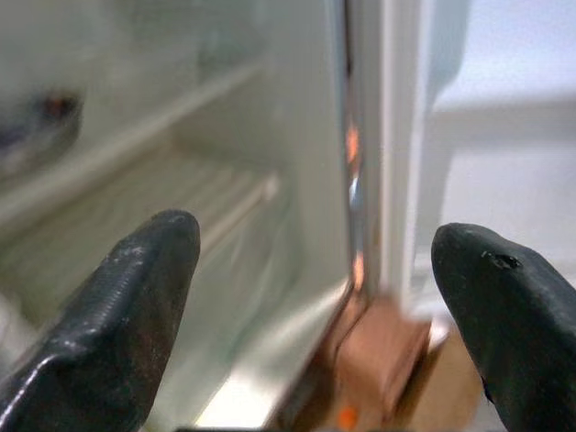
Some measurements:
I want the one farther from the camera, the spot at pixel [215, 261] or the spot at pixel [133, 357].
The spot at pixel [215, 261]
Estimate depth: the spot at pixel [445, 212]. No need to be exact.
512 millimeters
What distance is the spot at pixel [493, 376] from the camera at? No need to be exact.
73 millimeters
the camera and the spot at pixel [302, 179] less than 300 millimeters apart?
No
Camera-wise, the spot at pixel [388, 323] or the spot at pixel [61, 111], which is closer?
The spot at pixel [61, 111]
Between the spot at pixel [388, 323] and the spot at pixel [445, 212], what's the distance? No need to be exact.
263 millimeters
